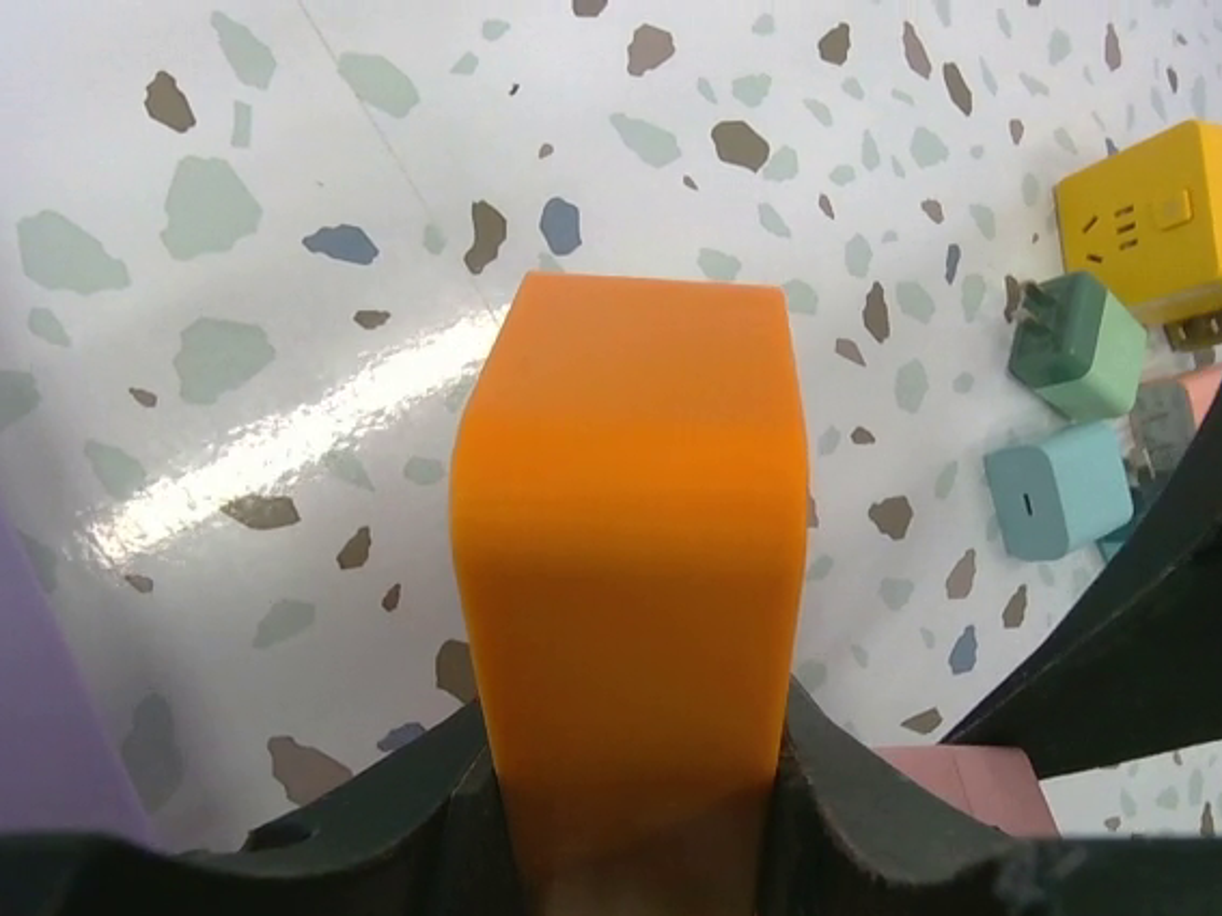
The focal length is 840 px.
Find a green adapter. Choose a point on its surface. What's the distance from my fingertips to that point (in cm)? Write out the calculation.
Where the fingertips would meet: pixel (652, 663), depth ≈ 14.8 cm
Green adapter: pixel (1087, 345), depth ≈ 30.1 cm
Ahead = object depth − fingertip depth = 30.1 − 14.8 = 15.3 cm
Right of the fingertips ≈ 14.8 cm
Down from the fingertips ≈ -8.9 cm
Distance = √(ahead² + right² + down²) = √(15.3² + 14.8² + (-8.9)²) = 23.1 cm
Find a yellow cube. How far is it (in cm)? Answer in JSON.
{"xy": [1171, 207], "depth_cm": 30.3}
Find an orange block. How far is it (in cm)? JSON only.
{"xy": [632, 583], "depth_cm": 7.3}
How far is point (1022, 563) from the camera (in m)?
0.314
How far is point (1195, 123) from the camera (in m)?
0.294
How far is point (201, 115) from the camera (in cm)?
18.1
